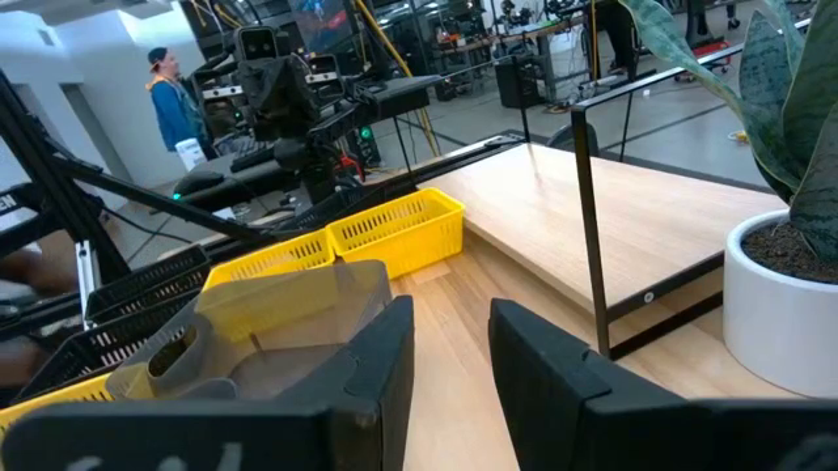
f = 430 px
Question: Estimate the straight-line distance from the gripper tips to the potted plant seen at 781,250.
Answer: 22.8 centimetres.

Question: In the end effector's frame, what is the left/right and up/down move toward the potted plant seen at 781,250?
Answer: Right: 19.1 centimetres, down: 3.3 centimetres.

